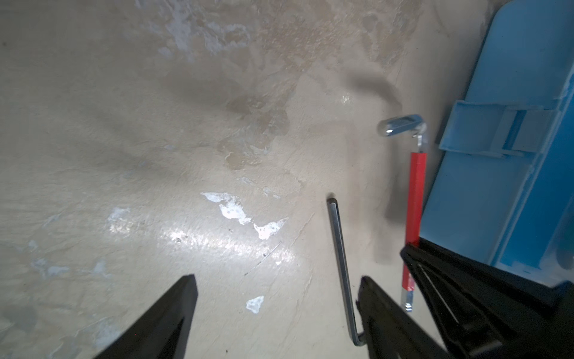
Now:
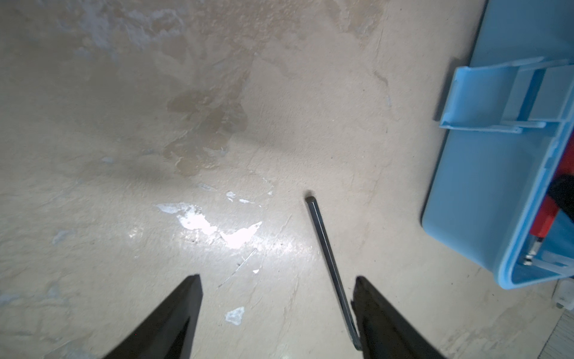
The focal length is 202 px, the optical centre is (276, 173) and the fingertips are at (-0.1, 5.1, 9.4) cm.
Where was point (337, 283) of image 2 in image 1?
[346, 281]
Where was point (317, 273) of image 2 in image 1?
[329, 269]
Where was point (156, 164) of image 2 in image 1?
[209, 156]
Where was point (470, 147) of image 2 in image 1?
[464, 167]
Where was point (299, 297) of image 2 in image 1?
[310, 291]
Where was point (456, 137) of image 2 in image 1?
[451, 157]
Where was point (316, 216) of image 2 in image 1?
[335, 217]
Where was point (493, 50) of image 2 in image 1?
[485, 90]
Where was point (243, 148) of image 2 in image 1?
[283, 149]
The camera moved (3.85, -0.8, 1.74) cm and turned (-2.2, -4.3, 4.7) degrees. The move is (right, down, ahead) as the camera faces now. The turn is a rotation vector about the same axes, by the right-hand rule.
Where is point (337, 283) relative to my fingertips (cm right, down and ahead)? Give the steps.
Match in image 1: (346, 281)
Lens distortion: small
Without the rotation = (346, 281) rotated by (2.2, 4.3, -4.7) degrees = (370, 268)
Parallax in x = 370 - 337 = 33 px
Pixels from centre = 370 - 276 = 94 px
Depth = (focal length * move right - pixels from centre * move ahead) / parallax = (202 * 3.85 - 94 * 1.74) / 33 = (777.7 - 163.56) / 33 = 614.14 / 33 = 18.6 cm
Right of the camera ~ 5.7 cm
Down from the camera ~ 9.6 cm
From the fingertips = (right, down, depth) - fingertips = (5.7, 9.6, 18.6) - (-0.1, 5.1, 9.4) = (5.8, 4.5, 9.2) cm
Between the fingers? no
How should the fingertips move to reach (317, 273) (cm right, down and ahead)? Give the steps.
Match in image 1: (329, 269)
Lens distortion: small
Without the rotation = (329, 269) rotated by (2.2, 4.3, -4.7) degrees = (352, 257)
Parallax in x = 352 - 317 = 35 px
Pixels from centre = 352 - 276 = 76 px
Depth = (focal length * move right - pixels from centre * move ahead) / parallax = (202 * 3.85 - 76 * 1.74) / 35 = (777.7 - 132.24) / 35 = 645.46 / 35 = 18.4 cm
Right of the camera ~ 3.8 cm
Down from the camera ~ 8.6 cm
From the fingertips = (right, down, depth) - fingertips = (3.8, 8.6, 18.4) - (-0.1, 5.1, 9.4) = (3.9, 3.5, 9.0) cm
Between the fingers? no
